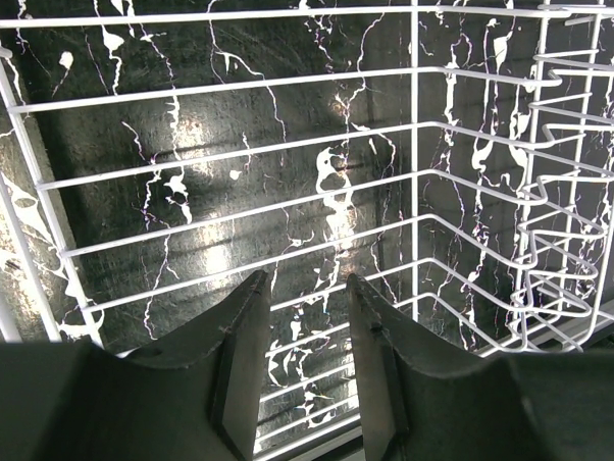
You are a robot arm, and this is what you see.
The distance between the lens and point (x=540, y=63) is 294 millimeters.
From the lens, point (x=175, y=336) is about 87 millimeters away.
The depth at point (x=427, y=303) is 312 millimeters.
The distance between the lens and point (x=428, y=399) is 53 millimeters.
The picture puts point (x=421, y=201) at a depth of 282 millimeters.
